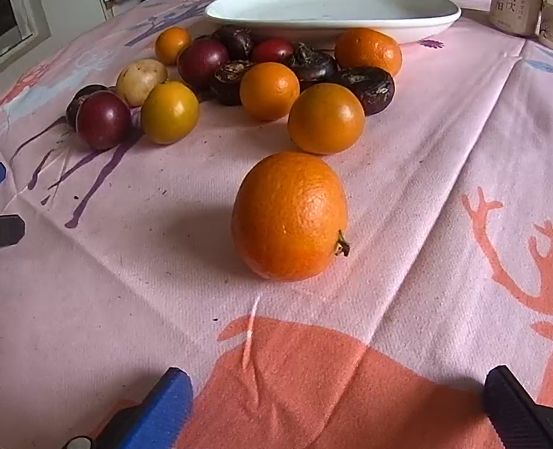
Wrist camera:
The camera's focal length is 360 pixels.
pixel 212,152 z distance from camera: 8.0 inches
farther item, pixel 164,321 vs pixel 49,138: pixel 49,138
estimated depth of pixel 200,379: 4.3 inches
less depth (pixel 86,112 vs pixel 356,428): pixel 356,428
pixel 123,125 distance from lens: 8.6 inches
pixel 356,428–pixel 49,138 distance: 12.5 inches
